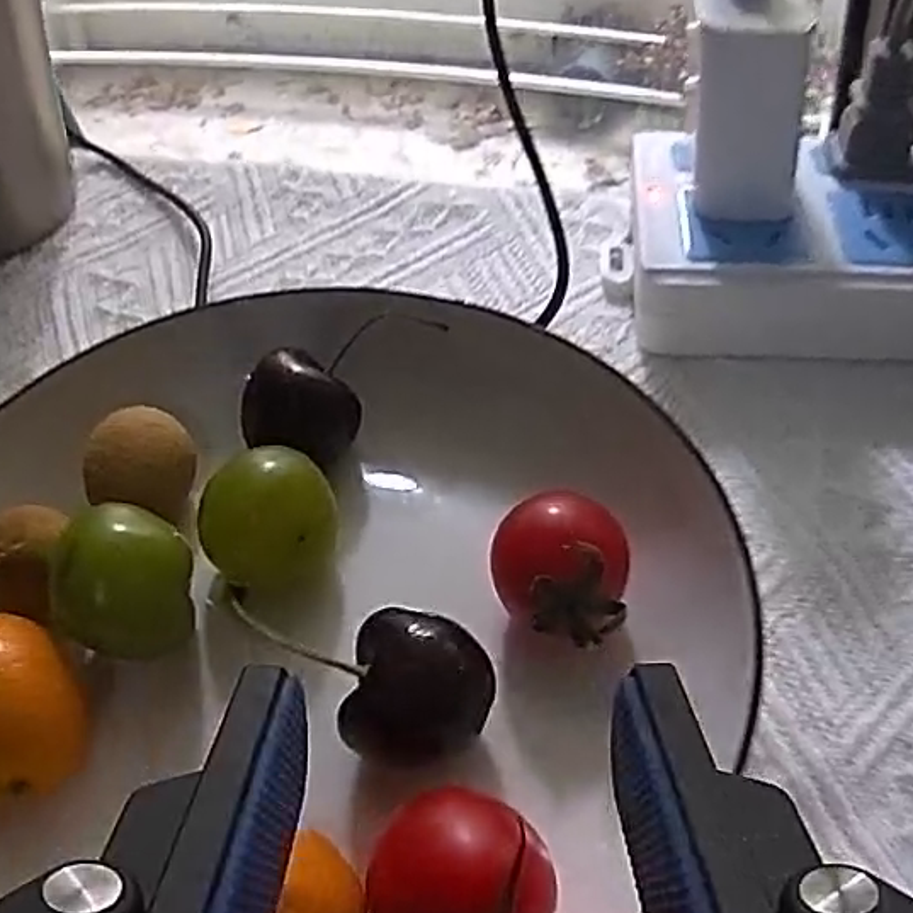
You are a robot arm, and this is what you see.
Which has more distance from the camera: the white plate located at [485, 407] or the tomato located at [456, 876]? white plate
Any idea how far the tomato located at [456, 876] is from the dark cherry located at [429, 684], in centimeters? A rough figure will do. 4
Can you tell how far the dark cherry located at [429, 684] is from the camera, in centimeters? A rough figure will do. 18
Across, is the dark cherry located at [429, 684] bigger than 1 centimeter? yes
